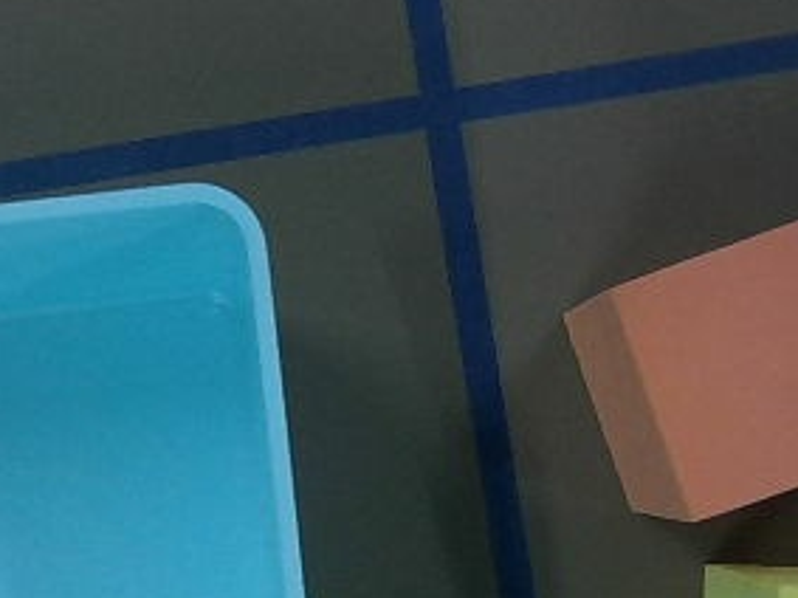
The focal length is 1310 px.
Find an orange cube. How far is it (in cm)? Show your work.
Location: (745, 368)
Endpoints: (706, 256), (789, 487)
Size in the image = sqrt((789 - 706)**2 + (487 - 256)**2) = 245 px
Real size ~ 5.9 cm
Distance = focal length * real size / size in the image = 1310 * 5.9 / 245 = 31.5 cm
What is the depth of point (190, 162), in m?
0.38
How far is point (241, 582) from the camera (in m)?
0.38
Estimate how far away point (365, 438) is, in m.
0.38
